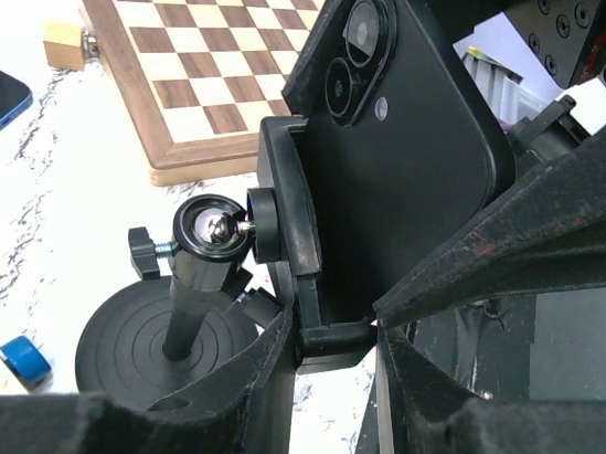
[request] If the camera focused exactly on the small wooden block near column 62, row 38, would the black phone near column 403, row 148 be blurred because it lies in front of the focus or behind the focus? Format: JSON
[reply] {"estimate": "in front of the focus"}
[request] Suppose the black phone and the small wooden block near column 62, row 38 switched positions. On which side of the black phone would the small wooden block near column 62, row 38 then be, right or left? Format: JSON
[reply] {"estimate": "right"}
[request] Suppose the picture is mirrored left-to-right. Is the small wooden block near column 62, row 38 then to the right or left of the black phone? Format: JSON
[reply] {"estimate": "right"}
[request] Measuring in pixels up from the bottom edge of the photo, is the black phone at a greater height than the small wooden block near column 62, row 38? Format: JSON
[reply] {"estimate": "no"}
